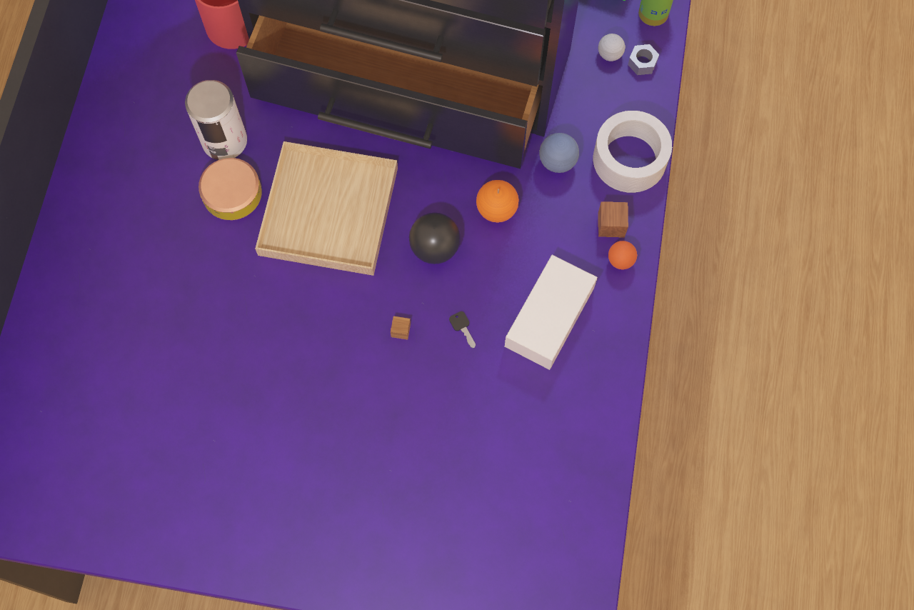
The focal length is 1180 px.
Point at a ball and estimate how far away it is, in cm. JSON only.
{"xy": [434, 238], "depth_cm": 159.4}
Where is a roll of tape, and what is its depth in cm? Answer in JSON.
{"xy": [640, 130], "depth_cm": 170.2}
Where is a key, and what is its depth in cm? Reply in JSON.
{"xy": [462, 326], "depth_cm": 162.0}
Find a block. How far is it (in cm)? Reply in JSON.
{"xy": [400, 328], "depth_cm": 159.7}
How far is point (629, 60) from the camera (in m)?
1.752
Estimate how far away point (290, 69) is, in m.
1.615
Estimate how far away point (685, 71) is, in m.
2.480
